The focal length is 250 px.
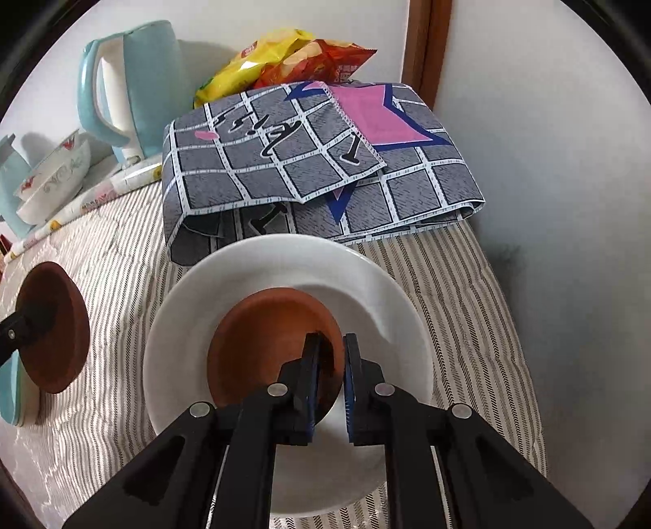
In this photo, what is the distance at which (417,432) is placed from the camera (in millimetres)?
57

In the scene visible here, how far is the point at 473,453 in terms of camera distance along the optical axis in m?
0.046

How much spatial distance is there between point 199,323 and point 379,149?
185mm

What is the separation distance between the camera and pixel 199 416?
0.060 metres

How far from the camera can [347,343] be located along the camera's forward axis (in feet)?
0.341

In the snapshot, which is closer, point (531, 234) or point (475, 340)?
point (475, 340)

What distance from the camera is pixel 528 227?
0.785 feet

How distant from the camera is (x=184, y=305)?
0.103 metres

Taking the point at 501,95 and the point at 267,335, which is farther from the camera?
the point at 501,95

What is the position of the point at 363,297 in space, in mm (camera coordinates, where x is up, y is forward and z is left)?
(-9, 114, -15)

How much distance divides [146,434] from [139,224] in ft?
0.659

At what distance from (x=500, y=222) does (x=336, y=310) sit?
1.005ft

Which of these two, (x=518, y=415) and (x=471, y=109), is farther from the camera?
(x=471, y=109)

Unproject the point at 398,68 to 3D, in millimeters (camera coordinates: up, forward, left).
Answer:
(387, 331, -123)

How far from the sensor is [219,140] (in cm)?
17.9

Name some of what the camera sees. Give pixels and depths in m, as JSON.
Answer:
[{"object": "glossy white bowl", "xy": [285, 261], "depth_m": 0.120}]

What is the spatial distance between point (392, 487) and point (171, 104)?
1.246 feet

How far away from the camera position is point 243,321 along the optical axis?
119mm
